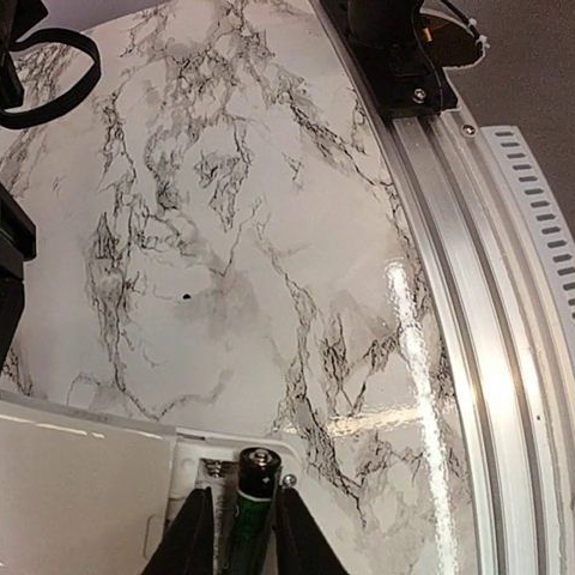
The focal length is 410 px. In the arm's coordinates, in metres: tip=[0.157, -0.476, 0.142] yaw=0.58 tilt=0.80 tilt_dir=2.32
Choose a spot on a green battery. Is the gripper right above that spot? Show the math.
Green battery: at (260, 464)
Where the gripper would land: (244, 506)
Offset right in the picture ≈ 0.006 m
Offset up in the picture ≈ 0.011 m
Picture right, in the arm's axes = (cos(yaw), sin(yaw)) = (cos(0.58), sin(0.58)) = (0.836, 0.548)
Picture up, in the arm's axes = (-sin(yaw), cos(yaw)) = (-0.548, 0.836)
Move = offset right × picture right + offset up × picture up = 0.006 × (0.836, 0.548) + 0.011 × (-0.548, 0.836) = (-0.001, 0.012) m
New position = tip + move = (0.157, -0.476) + (-0.001, 0.012) = (0.156, -0.464) m
Distance to move = √((-0.001)² + 0.012²) = 0.012 m
Lined up (within 0.02 m)? 0.012 < 0.02, so yes
